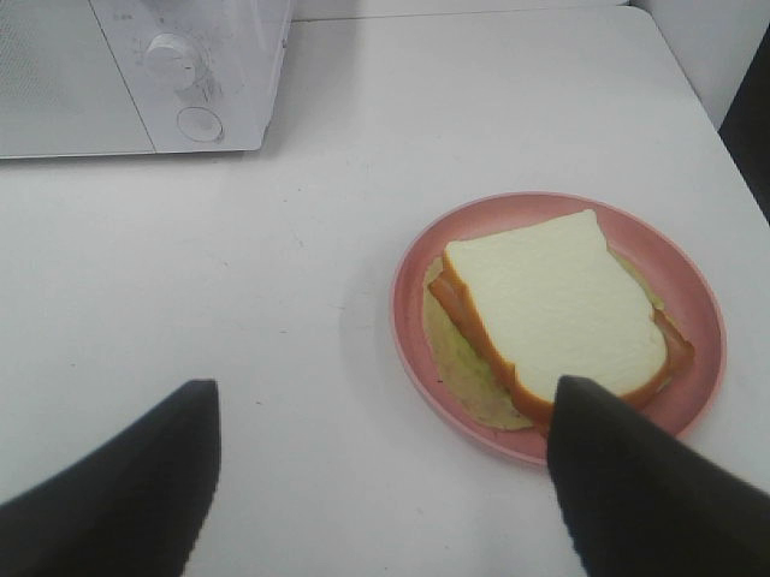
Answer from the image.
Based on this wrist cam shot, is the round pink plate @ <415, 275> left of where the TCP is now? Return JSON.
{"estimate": false}

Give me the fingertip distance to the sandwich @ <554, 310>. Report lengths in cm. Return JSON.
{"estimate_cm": 25.8}

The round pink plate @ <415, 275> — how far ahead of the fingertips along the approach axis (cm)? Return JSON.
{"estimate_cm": 28.6}

